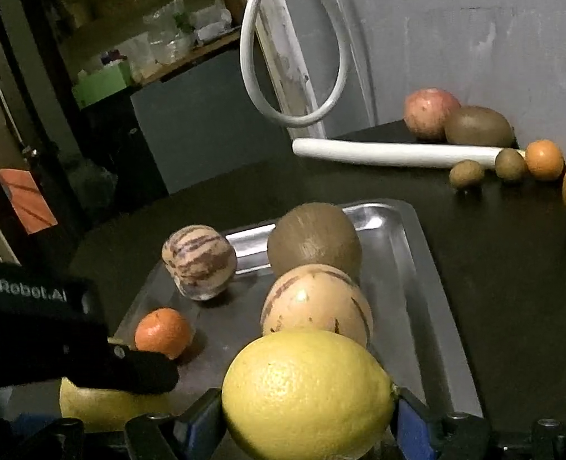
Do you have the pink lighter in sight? no
